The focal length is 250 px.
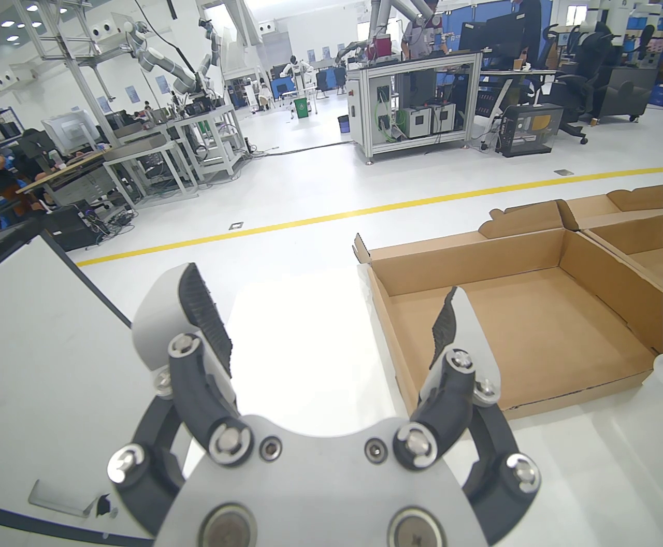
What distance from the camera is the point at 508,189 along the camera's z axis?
1.946 meters

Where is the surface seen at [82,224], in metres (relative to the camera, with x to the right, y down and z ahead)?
(-2.438, -0.528, 2.362)

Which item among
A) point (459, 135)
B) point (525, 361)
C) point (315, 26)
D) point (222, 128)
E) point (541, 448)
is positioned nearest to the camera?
point (541, 448)

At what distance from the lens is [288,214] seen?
226.0 cm

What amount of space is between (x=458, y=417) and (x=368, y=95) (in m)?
3.087

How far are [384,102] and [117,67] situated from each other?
19.356 ft

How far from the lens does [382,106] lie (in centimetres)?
263.1

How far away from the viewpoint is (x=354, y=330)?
36.8 centimetres

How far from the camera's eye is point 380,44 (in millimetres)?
2348

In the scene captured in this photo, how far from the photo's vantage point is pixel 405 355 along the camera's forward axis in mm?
318

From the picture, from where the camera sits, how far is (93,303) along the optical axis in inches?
18.50

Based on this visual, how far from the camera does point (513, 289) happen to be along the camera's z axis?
369 millimetres

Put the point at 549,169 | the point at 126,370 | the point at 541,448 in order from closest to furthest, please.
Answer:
the point at 541,448 < the point at 126,370 < the point at 549,169

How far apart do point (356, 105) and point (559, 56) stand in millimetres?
2262

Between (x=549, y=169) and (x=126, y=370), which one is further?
(x=549, y=169)

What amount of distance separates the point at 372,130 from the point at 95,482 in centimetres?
323.3

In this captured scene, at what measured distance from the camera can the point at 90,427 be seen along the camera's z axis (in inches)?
16.89

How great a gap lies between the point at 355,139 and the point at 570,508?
11.372 ft

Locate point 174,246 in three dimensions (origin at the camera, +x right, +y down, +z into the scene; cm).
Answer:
(-131.4, -27.0, 216.0)

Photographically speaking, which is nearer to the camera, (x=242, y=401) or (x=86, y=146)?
(x=242, y=401)

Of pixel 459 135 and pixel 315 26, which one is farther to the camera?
pixel 315 26

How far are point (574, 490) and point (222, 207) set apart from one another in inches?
115.46

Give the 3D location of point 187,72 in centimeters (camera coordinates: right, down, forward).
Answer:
(-160.9, -242.0, 276.6)
